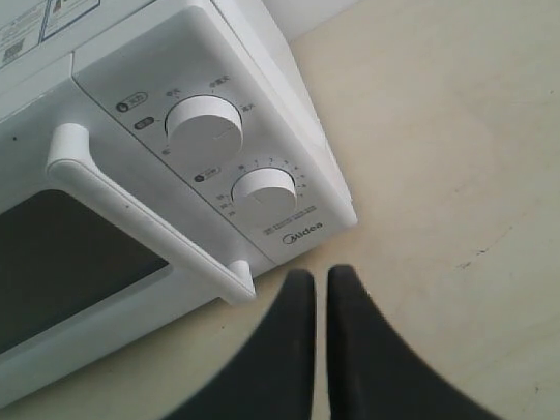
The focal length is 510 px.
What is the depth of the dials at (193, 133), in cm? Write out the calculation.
Actual size ≈ 4.3 cm
Edges: (168, 138), (241, 124)
Size in the image = √((241 − 168)² + (138 − 124)²) = 74 px
Distance = focal length × actual size / size in the image = 510 × 4.3 / 74 = 29.6 cm
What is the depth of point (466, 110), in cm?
48.2
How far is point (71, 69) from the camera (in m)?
0.278
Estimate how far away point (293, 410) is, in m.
0.065
